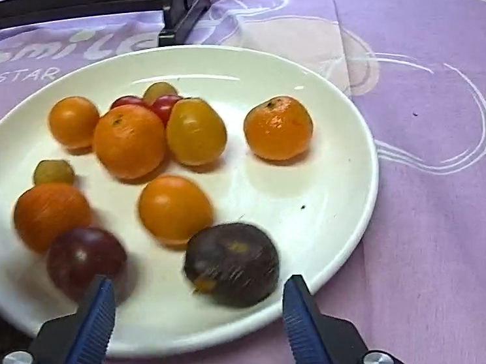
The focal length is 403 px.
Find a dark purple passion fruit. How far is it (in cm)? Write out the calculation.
Pixel: (231, 265)
Edges: (184, 258), (279, 270)
Apparent size = √((279 - 184)² + (270 - 258)²) = 96 px
Physical size ≈ 4.2 cm
Depth = focal length · physical size / apparent size = 403 · 4.2 / 96 = 17.6 cm
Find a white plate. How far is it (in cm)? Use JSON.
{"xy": [336, 222], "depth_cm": 19.7}
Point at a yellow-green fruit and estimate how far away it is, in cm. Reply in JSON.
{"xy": [53, 171], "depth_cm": 23.3}
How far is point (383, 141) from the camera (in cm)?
24.5
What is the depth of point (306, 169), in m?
0.24
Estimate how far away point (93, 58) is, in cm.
38.6
